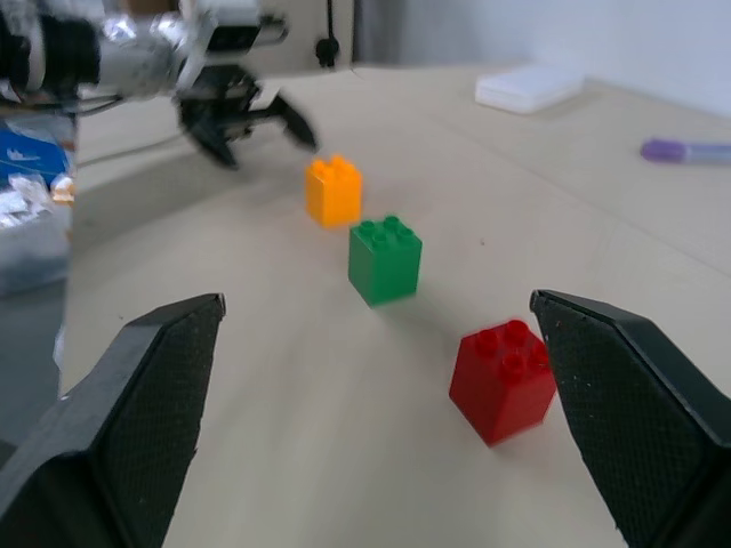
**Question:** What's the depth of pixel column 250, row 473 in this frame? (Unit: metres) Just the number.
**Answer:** 0.180

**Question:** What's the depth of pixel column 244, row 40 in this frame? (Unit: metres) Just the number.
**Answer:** 0.330

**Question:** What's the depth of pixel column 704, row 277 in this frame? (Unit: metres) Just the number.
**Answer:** 0.279

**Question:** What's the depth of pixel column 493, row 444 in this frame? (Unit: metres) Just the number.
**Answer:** 0.187

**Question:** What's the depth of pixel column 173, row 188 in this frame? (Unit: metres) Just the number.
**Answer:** 0.375

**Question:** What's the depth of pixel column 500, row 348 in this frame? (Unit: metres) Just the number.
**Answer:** 0.182

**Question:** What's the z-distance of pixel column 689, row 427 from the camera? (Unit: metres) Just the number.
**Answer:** 0.058

